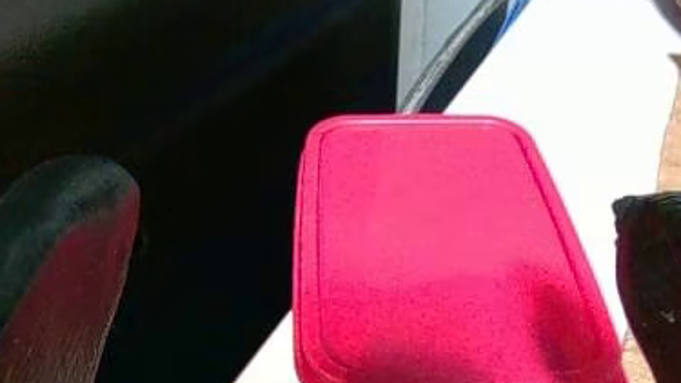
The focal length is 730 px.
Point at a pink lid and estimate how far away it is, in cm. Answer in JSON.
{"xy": [449, 302], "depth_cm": 14.1}
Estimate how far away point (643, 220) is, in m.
0.094
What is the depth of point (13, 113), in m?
0.273
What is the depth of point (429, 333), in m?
0.135
